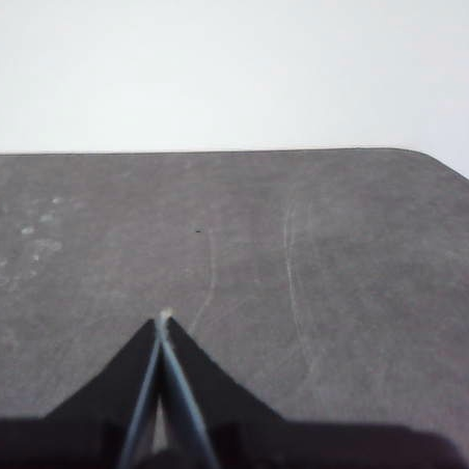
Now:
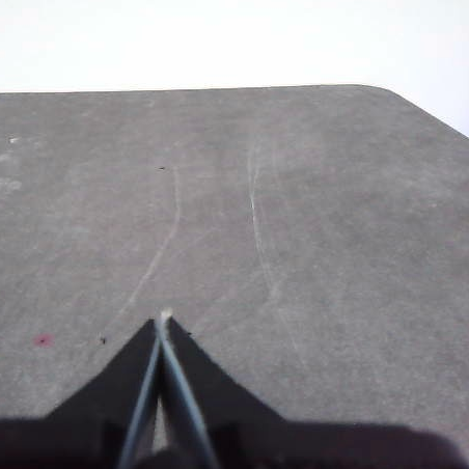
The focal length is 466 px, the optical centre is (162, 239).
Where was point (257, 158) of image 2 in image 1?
[293, 223]
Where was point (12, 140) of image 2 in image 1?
[55, 200]
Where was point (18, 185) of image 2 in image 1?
[59, 246]
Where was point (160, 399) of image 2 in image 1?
on the gripper
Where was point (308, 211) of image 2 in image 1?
[346, 281]
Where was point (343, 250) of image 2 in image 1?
[384, 325]
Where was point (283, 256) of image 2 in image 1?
[321, 330]
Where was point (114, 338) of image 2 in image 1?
hidden
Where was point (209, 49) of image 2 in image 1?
[244, 114]
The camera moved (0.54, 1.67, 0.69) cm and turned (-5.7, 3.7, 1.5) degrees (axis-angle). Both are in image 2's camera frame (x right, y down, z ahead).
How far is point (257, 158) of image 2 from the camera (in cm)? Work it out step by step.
In image 1: (293, 223)
Lens distortion: small
Corrected for the turn = (293, 223) rotated by (5.7, -3.7, -1.5) degrees = (261, 174)
Disparity in y = 174 - 158 = 16 px
Pixels from centre = 174 - 239 = -65 px
Depth = (focal length * move down - pixels from centre * move ahead) / disparity = (466 * 1.67 - (-65) * 0.69) / 16 = (778.22 - (-44.85)) / 16 = 823.07 / 16 = 51.4 cm
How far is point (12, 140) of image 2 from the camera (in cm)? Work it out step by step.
In image 1: (55, 200)
Lens distortion: small
Corrected for the turn = (55, 200) rotated by (5.7, -3.7, -1.5) degrees = (19, 155)
Disparity in y = 155 - 140 = 15 px
Pixels from centre = 155 - 239 = -84 px
Depth = (focal length * move down - pixels from centre * move ahead) / disparity = (466 * 1.67 - (-84) * 0.69) / 15 = (778.22 - (-57.96)) / 15 = 836.18 / 15 = 55.7 cm
